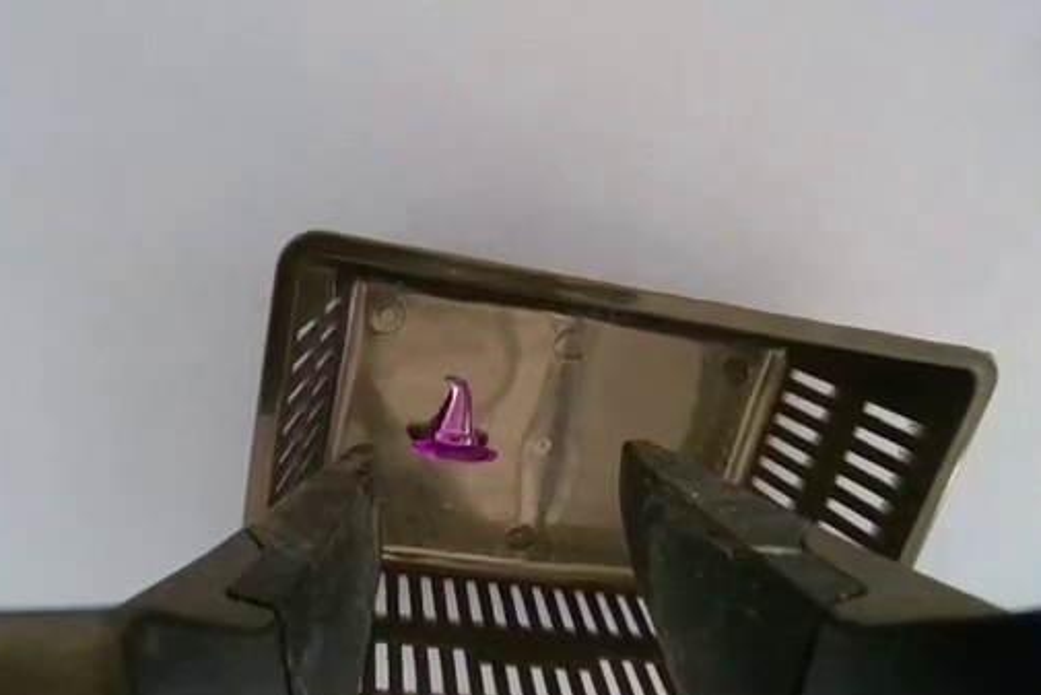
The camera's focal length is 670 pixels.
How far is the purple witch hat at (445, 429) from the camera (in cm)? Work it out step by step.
Physical size: about 1.9 cm
Endpoints: (411, 444), (474, 418)
Size in the image = sqrt((474 - 411)^2 + (444 - 418)^2) = 68 px
Depth = focal length * physical size / size in the image = 670 * 1.9 / 68 = 18.7 cm
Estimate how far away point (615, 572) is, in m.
0.204
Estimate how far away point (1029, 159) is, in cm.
18.7
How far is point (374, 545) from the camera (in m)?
0.095
